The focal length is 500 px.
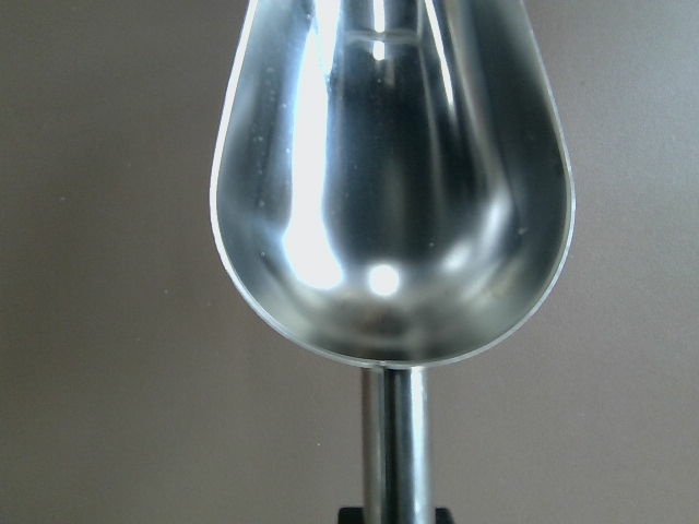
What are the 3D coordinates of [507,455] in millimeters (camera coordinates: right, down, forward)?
(74, 93, 239)

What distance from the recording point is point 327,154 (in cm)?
14.6

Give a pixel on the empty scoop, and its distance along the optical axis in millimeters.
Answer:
(389,195), 146 millimeters

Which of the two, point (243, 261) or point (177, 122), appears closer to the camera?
point (243, 261)

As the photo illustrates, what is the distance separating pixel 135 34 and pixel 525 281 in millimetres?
197

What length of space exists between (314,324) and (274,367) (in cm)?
11.1

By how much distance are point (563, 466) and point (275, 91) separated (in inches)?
8.47

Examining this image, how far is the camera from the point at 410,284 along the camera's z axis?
0.459ft

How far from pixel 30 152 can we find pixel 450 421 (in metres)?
0.23

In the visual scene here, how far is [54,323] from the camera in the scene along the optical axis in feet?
0.73

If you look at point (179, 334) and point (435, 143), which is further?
point (179, 334)

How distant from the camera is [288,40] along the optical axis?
145mm

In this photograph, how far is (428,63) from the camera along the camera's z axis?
0.16m

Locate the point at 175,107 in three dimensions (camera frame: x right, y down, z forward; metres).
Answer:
(-0.078, -0.068, 0.225)

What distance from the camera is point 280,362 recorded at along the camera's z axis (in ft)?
0.76

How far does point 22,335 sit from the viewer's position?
0.22 metres

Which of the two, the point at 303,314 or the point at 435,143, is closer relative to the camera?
the point at 303,314

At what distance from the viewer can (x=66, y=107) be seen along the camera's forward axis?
0.22m
